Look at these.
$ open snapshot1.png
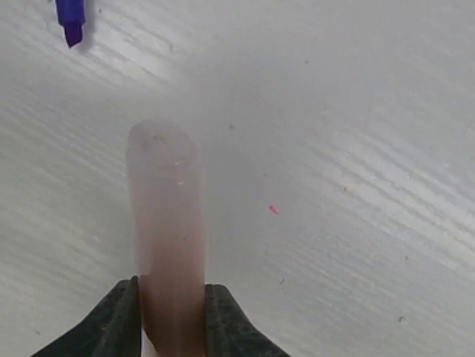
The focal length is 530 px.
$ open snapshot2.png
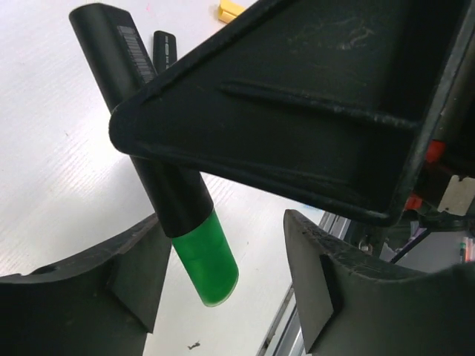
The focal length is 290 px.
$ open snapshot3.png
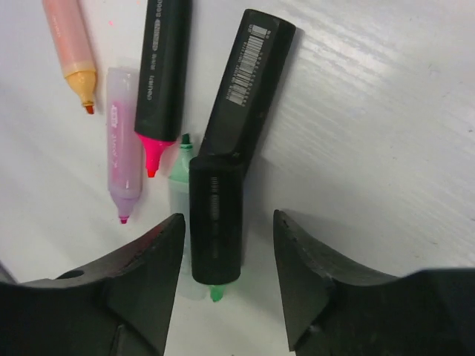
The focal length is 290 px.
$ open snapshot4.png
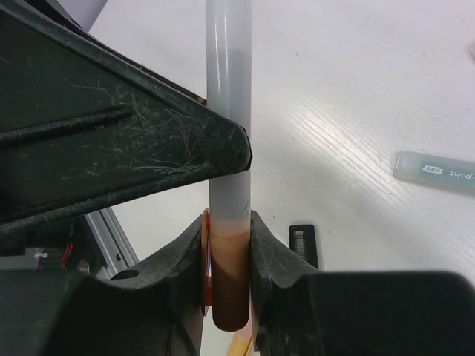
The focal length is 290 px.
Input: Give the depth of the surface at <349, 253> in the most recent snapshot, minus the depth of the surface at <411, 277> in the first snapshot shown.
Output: 2.7 in
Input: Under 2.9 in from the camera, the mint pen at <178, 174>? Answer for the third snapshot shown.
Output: no
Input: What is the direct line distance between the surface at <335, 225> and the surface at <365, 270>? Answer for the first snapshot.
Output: 0.8 in
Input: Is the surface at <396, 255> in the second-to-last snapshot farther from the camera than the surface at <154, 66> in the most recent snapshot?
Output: no
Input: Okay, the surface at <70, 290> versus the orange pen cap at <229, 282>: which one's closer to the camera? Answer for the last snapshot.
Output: the surface at <70, 290>
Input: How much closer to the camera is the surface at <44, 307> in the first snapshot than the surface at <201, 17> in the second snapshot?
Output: 6.7 in
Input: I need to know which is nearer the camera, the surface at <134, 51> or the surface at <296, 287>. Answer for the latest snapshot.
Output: the surface at <296, 287>
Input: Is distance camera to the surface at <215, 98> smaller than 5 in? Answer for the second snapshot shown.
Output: yes
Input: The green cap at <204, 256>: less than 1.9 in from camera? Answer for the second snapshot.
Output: no
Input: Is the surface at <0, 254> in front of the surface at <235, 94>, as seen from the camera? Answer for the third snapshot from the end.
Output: no
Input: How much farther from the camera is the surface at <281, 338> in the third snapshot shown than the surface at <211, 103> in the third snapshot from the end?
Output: 3.8 in
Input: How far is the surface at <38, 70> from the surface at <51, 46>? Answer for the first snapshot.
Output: 0.3 in
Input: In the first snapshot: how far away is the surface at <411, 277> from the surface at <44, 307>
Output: 5.1 in
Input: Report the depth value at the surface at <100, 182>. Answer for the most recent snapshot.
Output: 3.2 in
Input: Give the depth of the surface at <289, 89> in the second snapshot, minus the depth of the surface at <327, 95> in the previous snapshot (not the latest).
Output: -2.1 in
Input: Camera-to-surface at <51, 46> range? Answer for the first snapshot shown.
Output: 6.5 in
